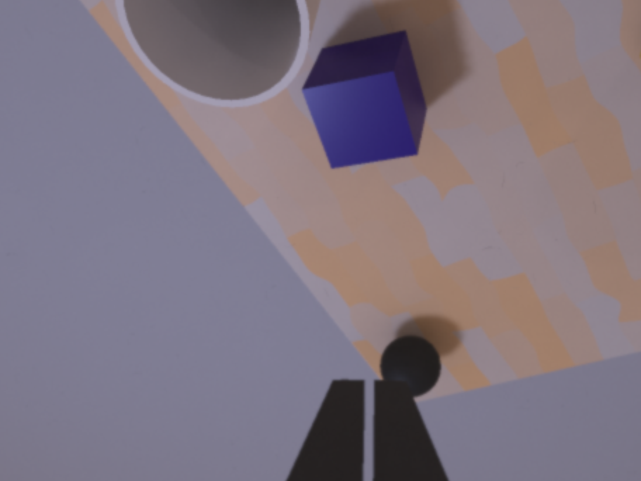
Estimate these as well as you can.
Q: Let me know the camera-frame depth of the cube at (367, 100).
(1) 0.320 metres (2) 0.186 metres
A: (1) 0.320 metres
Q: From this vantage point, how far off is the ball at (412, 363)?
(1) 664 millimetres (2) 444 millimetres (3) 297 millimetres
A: (2) 444 millimetres
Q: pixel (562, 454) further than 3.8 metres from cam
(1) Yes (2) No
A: (2) No
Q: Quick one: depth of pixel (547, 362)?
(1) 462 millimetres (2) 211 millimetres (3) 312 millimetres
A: (1) 462 millimetres
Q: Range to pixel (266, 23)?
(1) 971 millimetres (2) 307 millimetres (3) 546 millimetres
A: (2) 307 millimetres
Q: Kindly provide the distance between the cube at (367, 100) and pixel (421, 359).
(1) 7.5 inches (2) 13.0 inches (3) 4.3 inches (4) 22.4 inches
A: (1) 7.5 inches
